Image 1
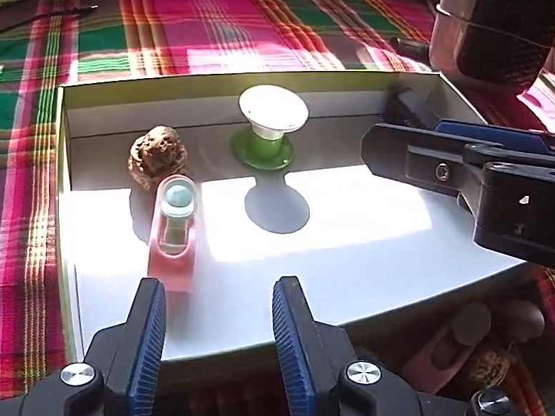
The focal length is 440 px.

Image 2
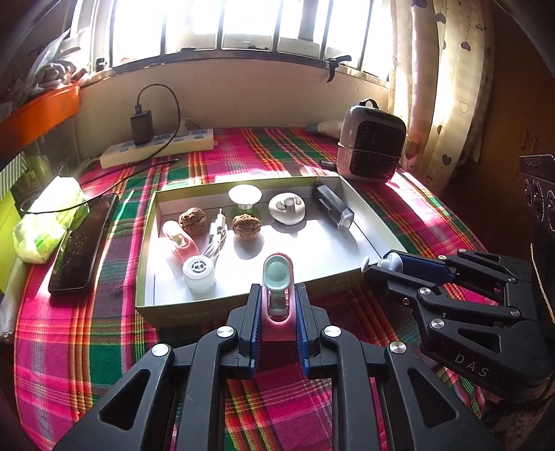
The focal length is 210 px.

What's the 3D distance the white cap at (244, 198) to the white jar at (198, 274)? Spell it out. Four inches
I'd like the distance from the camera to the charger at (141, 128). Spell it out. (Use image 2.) Thirteen inches
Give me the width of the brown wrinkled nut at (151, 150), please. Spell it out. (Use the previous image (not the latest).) One inch
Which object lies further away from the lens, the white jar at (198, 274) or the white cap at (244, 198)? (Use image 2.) The white cap
